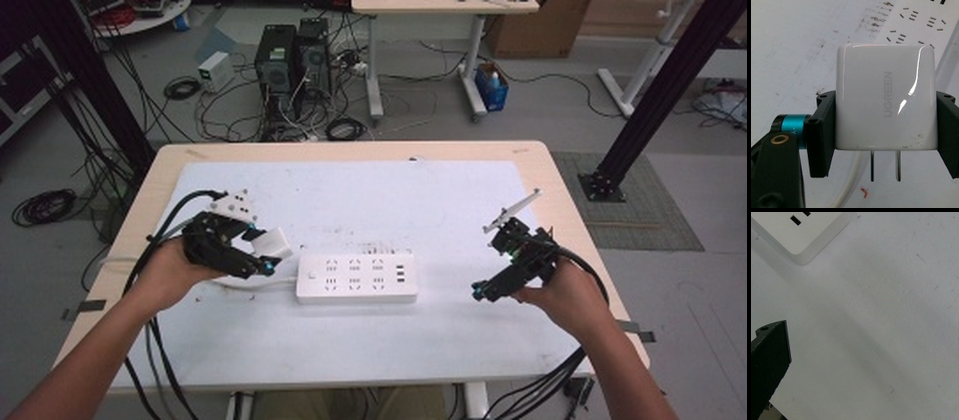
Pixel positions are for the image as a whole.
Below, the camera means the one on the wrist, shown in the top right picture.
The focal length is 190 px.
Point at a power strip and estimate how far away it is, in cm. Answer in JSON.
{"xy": [919, 19], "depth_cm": 25.2}
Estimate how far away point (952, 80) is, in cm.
25.2
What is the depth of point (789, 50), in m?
0.28
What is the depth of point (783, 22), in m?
0.30
